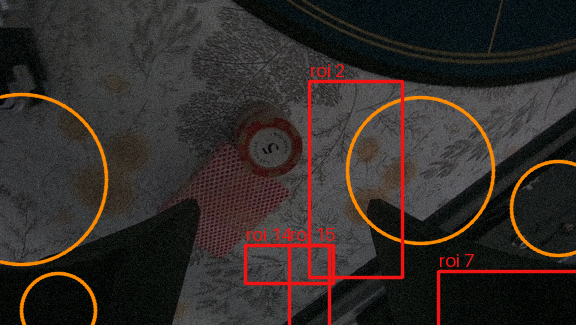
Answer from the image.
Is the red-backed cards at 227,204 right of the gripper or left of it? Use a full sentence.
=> Measured against the claw, the red-backed cards at 227,204 lies left.
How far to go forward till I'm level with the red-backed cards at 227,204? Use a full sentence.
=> The approach depth from the fingertips to the red-backed cards at 227,204 is about 3.9 cm.
